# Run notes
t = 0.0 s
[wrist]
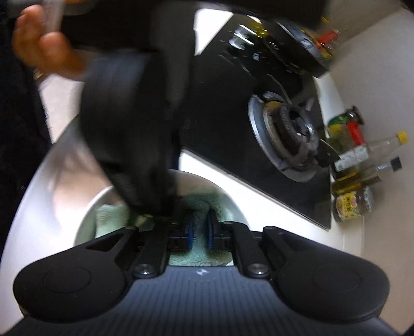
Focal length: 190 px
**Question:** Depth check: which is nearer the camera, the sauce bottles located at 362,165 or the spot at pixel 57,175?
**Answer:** the spot at pixel 57,175

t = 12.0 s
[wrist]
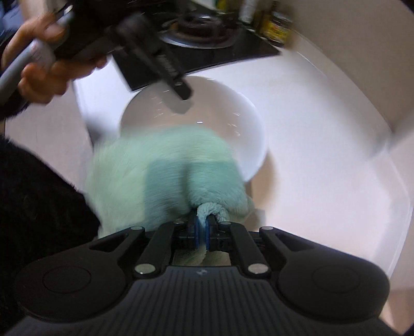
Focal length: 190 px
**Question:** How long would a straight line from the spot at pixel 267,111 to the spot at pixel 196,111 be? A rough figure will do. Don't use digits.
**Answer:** fifteen centimetres

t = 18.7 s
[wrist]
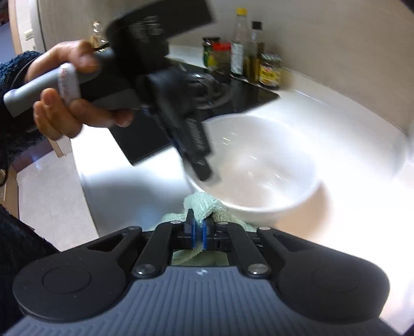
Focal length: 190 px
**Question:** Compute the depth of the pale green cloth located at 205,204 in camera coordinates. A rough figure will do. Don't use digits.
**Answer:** twelve centimetres

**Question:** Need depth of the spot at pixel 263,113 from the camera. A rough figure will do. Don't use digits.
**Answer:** forty centimetres

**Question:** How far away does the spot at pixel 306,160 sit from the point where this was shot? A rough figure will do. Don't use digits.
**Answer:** twenty centimetres

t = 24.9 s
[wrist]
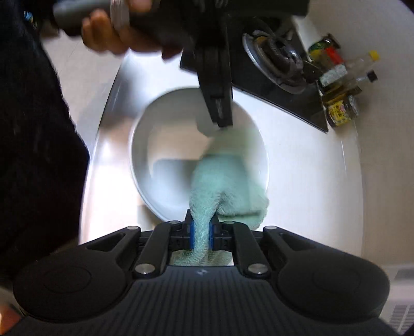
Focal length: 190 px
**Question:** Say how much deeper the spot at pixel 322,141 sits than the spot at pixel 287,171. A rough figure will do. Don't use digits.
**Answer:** eight centimetres

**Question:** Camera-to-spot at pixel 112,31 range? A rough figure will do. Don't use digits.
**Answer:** ten centimetres

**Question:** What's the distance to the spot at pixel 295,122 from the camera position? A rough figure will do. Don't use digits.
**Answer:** thirty-eight centimetres

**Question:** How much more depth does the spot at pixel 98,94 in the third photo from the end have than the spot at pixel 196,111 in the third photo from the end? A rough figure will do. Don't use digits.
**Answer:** six centimetres

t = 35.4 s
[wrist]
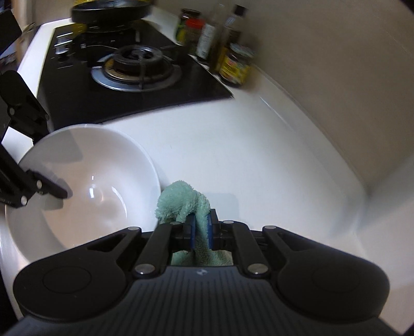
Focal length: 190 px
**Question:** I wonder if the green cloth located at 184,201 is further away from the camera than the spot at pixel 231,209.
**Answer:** no

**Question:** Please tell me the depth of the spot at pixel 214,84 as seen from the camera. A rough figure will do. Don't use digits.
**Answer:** forty-two centimetres

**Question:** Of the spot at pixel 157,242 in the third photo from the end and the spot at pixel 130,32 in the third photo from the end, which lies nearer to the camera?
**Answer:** the spot at pixel 157,242 in the third photo from the end

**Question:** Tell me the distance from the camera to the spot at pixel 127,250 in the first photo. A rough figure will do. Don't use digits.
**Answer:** seven centimetres

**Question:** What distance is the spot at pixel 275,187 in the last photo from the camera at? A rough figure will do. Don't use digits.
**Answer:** thirty centimetres

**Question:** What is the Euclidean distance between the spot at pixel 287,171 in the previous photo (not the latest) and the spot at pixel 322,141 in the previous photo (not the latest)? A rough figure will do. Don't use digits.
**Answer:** eighteen centimetres

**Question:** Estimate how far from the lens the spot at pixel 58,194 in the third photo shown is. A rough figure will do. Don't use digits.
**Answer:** one hundred twenty-nine centimetres

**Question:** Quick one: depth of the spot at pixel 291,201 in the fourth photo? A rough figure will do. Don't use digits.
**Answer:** thirty-two centimetres

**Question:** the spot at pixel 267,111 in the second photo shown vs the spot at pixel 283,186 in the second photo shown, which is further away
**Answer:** the spot at pixel 267,111 in the second photo shown

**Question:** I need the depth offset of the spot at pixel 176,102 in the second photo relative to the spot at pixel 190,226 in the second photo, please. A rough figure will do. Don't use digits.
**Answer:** twelve centimetres

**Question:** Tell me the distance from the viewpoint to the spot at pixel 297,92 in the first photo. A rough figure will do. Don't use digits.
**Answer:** forty-seven centimetres

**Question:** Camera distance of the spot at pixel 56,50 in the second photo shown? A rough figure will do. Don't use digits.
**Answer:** ten centimetres

